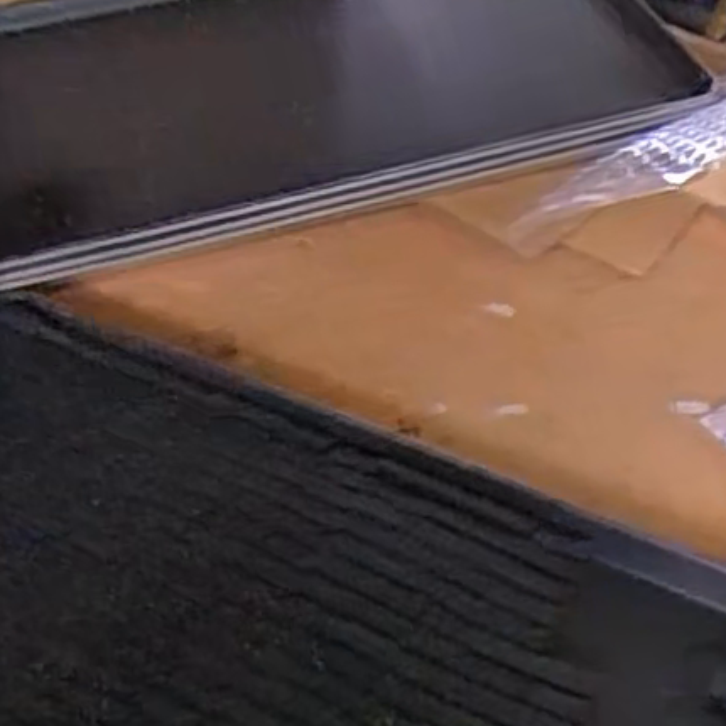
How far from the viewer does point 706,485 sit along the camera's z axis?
63.8cm

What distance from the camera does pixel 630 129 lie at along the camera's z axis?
781 mm

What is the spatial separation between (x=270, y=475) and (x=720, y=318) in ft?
1.076

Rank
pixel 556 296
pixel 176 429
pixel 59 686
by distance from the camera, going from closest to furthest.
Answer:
pixel 59 686, pixel 176 429, pixel 556 296

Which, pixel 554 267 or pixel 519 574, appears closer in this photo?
pixel 519 574

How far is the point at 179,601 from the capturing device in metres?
0.587

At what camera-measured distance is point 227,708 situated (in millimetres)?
540

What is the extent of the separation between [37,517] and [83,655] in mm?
100

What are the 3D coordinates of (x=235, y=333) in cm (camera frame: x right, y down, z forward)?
(-8.8, -2.2, 76.0)

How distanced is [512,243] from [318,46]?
0.422 meters

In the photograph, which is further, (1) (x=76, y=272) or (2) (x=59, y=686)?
(1) (x=76, y=272)

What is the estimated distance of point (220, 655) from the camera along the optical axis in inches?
22.12

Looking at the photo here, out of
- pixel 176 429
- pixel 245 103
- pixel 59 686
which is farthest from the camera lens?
pixel 245 103

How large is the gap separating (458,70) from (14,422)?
628 millimetres

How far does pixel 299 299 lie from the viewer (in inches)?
30.70

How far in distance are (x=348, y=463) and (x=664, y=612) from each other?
0.653 ft

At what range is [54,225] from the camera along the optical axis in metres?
0.776

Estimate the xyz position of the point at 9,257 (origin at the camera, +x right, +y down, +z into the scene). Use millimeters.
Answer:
(-244, -74, 761)

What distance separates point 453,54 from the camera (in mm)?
1089

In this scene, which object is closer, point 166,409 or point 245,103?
point 166,409

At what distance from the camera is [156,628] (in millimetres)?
575

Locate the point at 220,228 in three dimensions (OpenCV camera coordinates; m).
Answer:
(-0.103, -0.099, 0.789)

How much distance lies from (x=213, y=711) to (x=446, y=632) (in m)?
0.123
